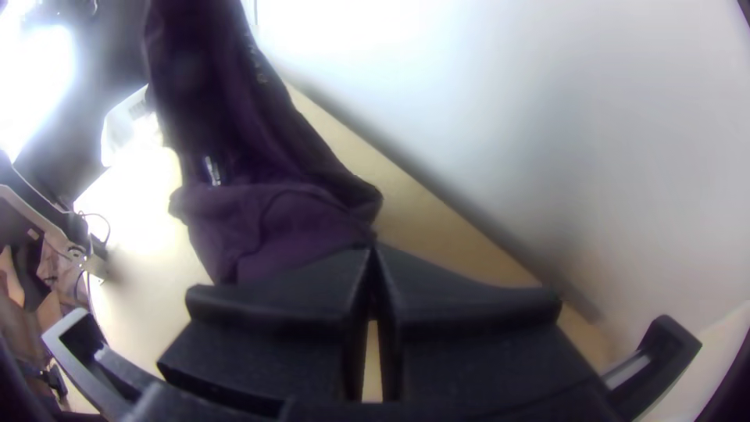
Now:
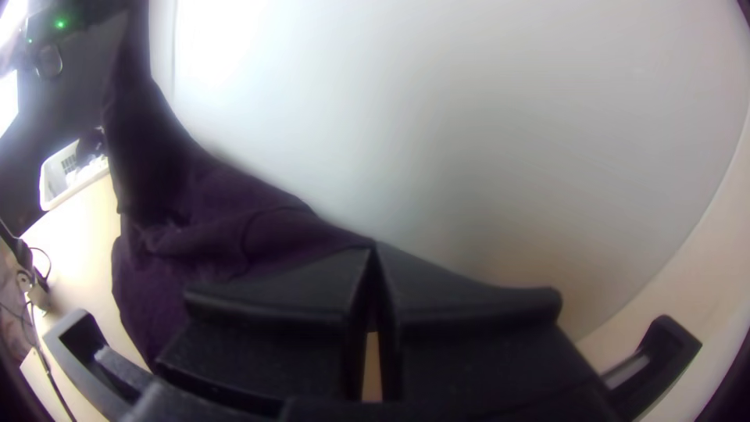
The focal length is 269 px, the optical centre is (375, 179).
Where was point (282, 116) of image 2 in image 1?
[395, 55]
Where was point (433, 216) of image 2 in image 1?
[559, 198]
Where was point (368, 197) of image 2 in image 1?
[491, 162]
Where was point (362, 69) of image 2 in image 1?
[506, 13]
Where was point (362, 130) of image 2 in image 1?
[499, 85]
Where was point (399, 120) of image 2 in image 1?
[546, 84]
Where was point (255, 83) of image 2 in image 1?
[361, 15]
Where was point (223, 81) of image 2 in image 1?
[319, 13]
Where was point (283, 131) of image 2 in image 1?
[396, 73]
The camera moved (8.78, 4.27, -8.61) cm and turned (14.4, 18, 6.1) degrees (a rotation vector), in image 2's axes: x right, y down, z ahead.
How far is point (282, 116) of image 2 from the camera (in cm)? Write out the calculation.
Same point in image 1: (395, 55)
Lens distortion: too large to triangulate
Depth ≈ 65.7 cm
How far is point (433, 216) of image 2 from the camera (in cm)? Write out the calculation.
Same point in image 1: (559, 198)
Lens distortion: too large to triangulate
Depth ≈ 59.8 cm
